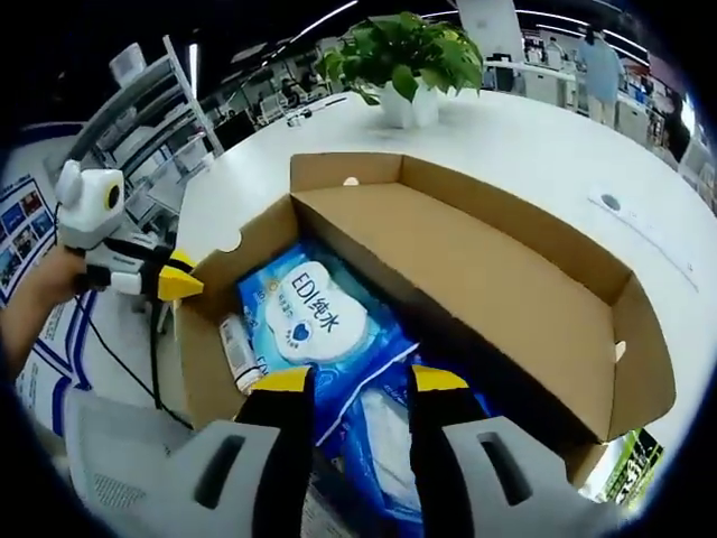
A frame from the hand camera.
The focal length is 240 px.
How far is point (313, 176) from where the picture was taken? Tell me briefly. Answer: 22.6 cm or so.
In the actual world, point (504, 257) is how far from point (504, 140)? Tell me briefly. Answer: Roughly 35.7 cm in a straight line.
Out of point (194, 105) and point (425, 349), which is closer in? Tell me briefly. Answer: Going with point (425, 349).
